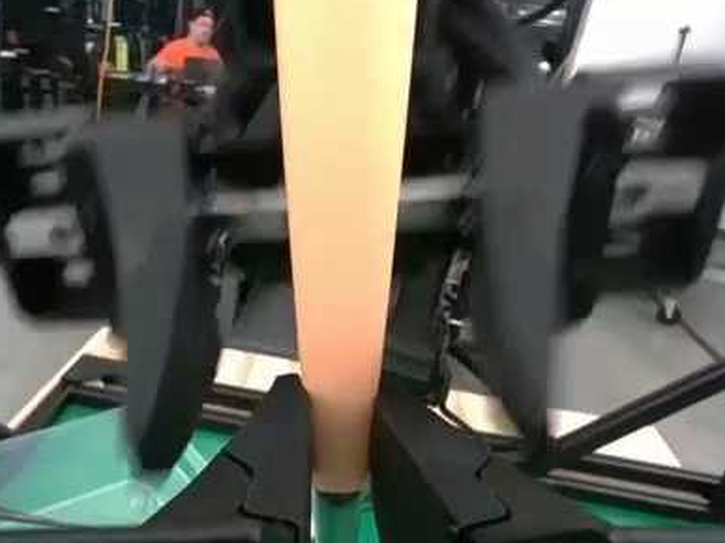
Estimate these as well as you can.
The smooth orange-handled utensil seen at column 338, row 203 appears at a camera distance of 8.6 cm.
From the viewpoint of this photo, the spot at column 203, row 517 is 5.8 cm away.
In the comparison between the spot at column 14, row 337 and the spot at column 319, row 317, the closer to the camera is the spot at column 319, row 317.
From the camera's viewpoint, the farther of the spot at column 296, row 410 and the spot at column 117, row 182 is the spot at column 117, row 182.
The actual distance between the spot at column 117, row 182 and the smooth orange-handled utensil seen at column 338, row 203 is close to 6.7 cm.
In the depth comparison of the spot at column 420, row 461 and the spot at column 688, row 322, the closer one is the spot at column 420, row 461.
Going straight from the spot at column 688, row 322 to the spot at column 14, row 337 covers 344.6 cm.
